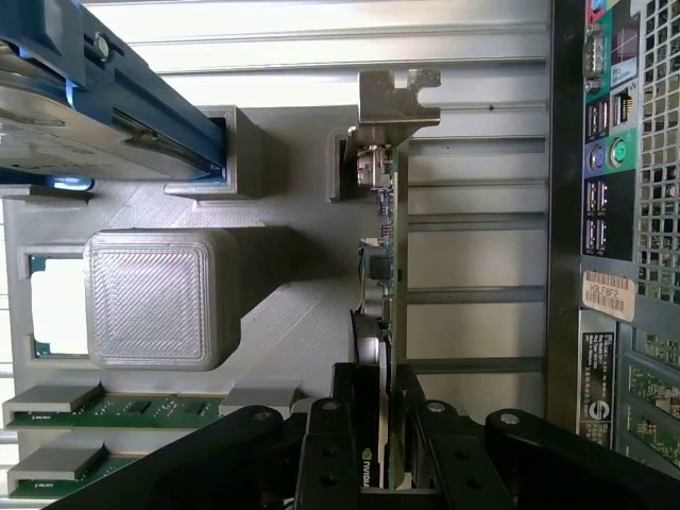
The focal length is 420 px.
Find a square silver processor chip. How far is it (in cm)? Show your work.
Pixel: (162, 287)
Endpoints: (161, 229), (163, 368)
Size in pixels = √((163 - 161)² + (368 - 229)²) = 139 px
Real size ≈ 2.8 cm
Depth = focal length · real size / size in pixels = 420 · 2.8 / 139 = 8.5 cm
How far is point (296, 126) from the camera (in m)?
0.22
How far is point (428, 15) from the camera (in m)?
0.22
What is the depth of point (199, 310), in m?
0.08
